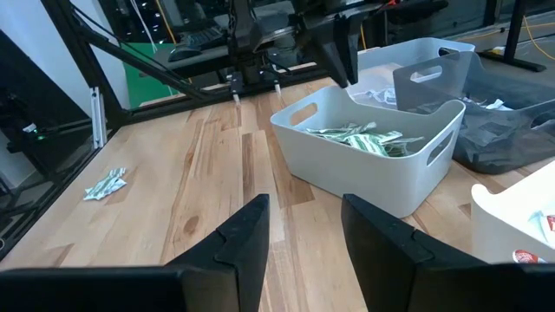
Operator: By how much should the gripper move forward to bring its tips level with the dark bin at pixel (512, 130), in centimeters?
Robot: Approx. 19.9 cm
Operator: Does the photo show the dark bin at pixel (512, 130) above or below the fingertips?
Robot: Above
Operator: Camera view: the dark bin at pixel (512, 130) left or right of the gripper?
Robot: Right
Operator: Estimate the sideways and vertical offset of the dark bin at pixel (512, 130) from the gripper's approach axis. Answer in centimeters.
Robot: Right: 24.0 cm, down: 2.4 cm
